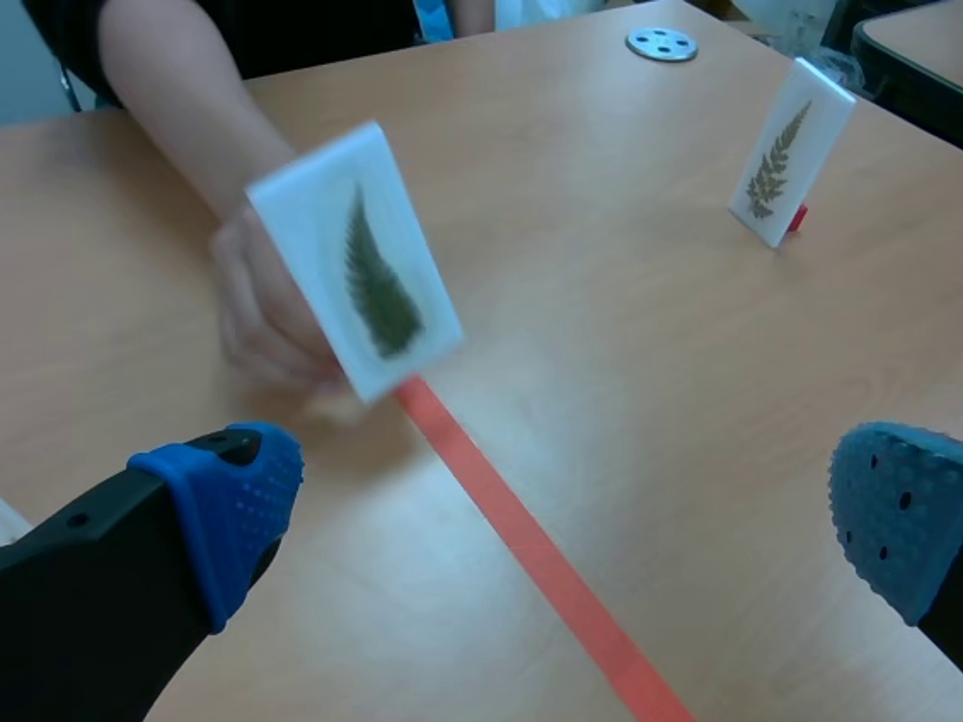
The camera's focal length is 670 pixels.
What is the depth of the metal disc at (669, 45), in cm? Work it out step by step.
Physical size ≈ 7.0 cm
Opposite edges: (626, 45), (697, 45)
Apparent size = 697 - 626 = 71 px
Distance from the camera = focal length * physical size / apparent size = 670 * 7.0 / 71 = 66.1 cm
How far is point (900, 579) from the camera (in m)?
0.10
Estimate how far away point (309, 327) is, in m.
0.30
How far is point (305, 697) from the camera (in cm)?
26.8
